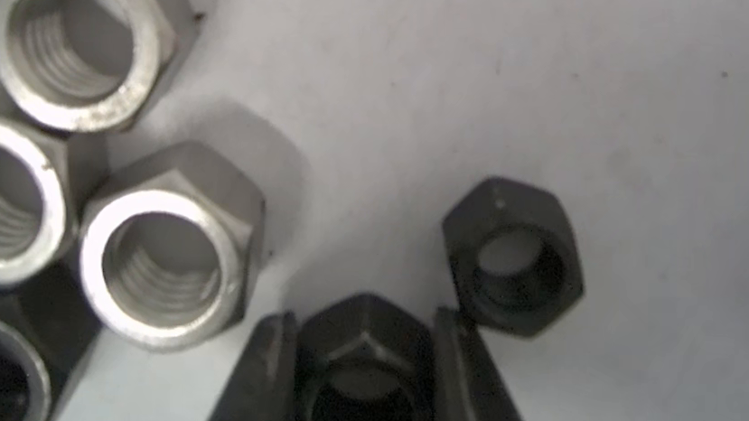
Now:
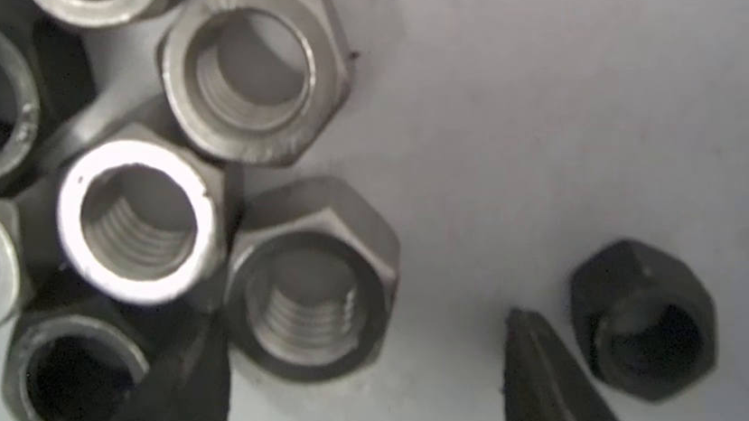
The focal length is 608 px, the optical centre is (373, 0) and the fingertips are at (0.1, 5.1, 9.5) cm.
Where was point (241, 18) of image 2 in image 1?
out of view
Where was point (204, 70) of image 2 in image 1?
[37, 42]
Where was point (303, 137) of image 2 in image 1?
[135, 100]
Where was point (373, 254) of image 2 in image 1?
[225, 212]
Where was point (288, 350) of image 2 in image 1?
[155, 317]
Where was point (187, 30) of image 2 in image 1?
[6, 2]
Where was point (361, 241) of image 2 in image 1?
[210, 200]
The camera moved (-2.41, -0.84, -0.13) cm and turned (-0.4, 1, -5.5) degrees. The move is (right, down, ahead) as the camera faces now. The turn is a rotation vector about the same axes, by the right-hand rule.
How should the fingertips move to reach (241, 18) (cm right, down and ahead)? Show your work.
Same point in image 1: out of view, so can't triangulate
Depth ≈ 8.8 cm
Right of the camera = (x − centre x) × depth / focal length = (241 − 373) × 8.8 / 608 = -1.9 cm
Down from the camera = (y − centre y) × depth / focal length = (18 − 0) × 8.8 / 608 = 0.3 cm
Offset = (right, down, depth) − fingertips = (-1.9, 0.3, 8.8) − (0.1, 5.1, 9.5) = (-2.0, -4.8, -0.7) cm
Would the fingertips close on that exact spot? no
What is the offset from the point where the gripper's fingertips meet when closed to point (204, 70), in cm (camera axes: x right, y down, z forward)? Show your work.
Same point in image 1: (37, 42)
Lens distortion: small
Without the rotation = (37, 42) rotated by (0.4, -1, 5.5) degrees = (21, 5)
Shift in x = 21 − 204 = -183 px
Pixels from centre = 21 − 373 = -352 px
Depth = (focal length × move right − pixels from centre × move ahead) / shift = (608 × (-2.41) − (-352) × (-0.13)) / (-183) = (-1465.28 − 45.76) / (-183) = -1511.04 / (-183) = 8.3 cm
Right of the camera = (x − centre x) × depth / focal length = (204 − 373) × 8.3 / 608 = -2.3 cm
Down from the camera = (y − centre y) × depth / focal length = (70 − 0) × 8.3 / 608 = 1.0 cm
Offset = (right, down, depth) − fingertips = (-2.3, 1.0, 8.3) − (0.1, 5.1, 9.5) = (-2.4, -4.1, -1.2) cm
Would the fingertips close on that exact spot? no
